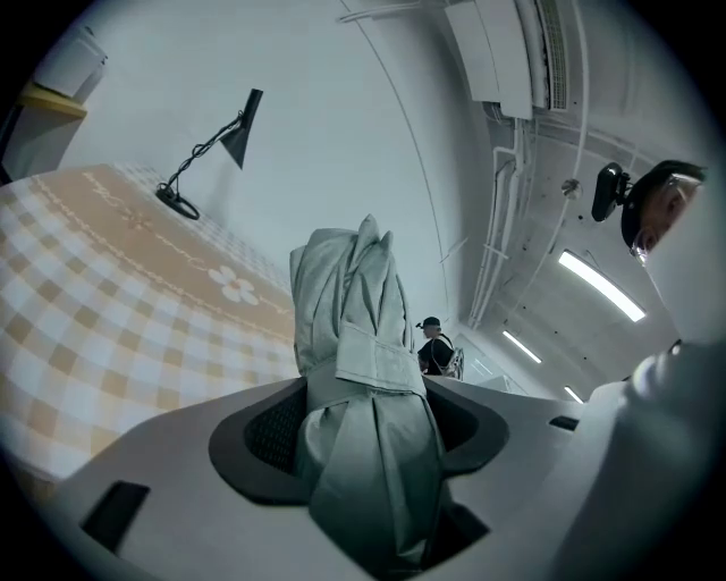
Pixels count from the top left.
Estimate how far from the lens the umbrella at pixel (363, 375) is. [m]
Around 0.08m.
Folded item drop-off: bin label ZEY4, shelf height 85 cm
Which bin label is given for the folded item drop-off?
Bin label ZEY4.
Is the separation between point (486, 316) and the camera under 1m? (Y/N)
N.
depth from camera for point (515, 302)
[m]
Around 2.27m.
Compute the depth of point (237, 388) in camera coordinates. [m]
I'd estimate 0.22m.
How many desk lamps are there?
One desk lamp.
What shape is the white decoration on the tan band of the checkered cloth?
It is shaped like a flower with rounded petals.
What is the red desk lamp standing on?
The lamp is black; it's on the checkered cloth.
